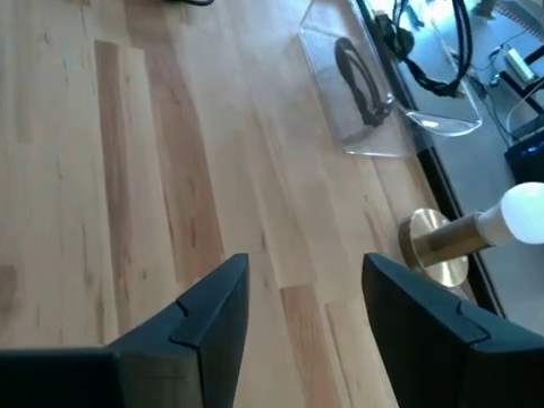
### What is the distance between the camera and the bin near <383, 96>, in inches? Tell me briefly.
It's roughly 16.2 inches from the lens.

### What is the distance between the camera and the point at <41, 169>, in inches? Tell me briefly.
It's roughly 10.6 inches from the lens.

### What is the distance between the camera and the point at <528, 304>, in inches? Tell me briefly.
It's roughly 76.1 inches from the lens.

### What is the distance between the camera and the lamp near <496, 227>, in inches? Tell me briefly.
It's roughly 14.0 inches from the lens.

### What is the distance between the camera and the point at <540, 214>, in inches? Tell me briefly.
It's roughly 12.9 inches from the lens.

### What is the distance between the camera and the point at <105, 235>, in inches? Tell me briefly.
It's roughly 10.7 inches from the lens.

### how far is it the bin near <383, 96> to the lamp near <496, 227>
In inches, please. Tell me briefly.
It's about 7.1 inches.

